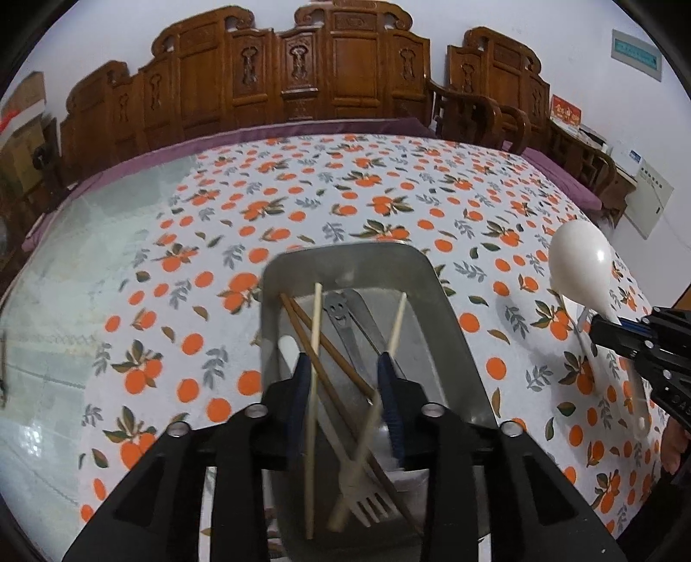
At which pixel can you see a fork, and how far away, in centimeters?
(367, 502), 13.0 centimeters

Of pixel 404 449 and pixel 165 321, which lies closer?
pixel 404 449

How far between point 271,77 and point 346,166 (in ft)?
2.97

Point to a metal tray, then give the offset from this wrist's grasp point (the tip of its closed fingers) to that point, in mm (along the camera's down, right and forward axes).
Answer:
(449,311), offset (-23, 70, 36)

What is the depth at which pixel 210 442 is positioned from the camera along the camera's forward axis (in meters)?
0.07

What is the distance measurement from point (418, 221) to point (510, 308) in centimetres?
15.2

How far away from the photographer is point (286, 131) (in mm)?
866

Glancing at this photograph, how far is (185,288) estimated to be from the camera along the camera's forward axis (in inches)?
9.30

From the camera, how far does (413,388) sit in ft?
0.30

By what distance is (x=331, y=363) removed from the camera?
19.3cm

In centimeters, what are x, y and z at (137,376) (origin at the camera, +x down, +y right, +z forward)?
(7.2, -18.2, 17.3)

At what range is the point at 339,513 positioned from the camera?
125 mm

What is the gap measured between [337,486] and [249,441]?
4.40 inches

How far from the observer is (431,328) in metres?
0.20

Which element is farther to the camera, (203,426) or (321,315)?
(321,315)

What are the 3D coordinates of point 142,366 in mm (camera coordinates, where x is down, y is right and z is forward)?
(64, -181, 180)

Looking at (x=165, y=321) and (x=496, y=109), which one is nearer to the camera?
(x=165, y=321)

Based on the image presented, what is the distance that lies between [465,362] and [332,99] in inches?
46.98

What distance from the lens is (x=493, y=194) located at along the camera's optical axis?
0.38 metres
